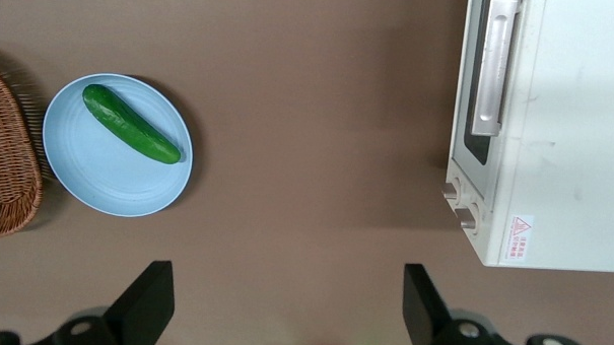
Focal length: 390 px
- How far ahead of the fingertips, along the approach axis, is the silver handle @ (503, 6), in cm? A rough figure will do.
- 22cm
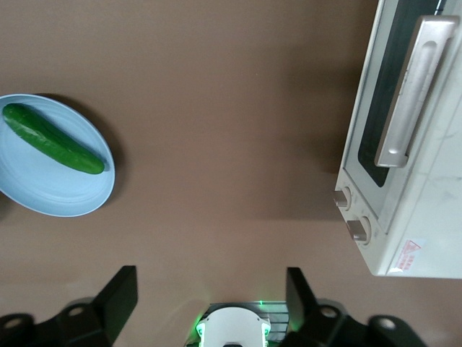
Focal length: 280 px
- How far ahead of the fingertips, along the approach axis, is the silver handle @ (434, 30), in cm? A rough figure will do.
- 9cm
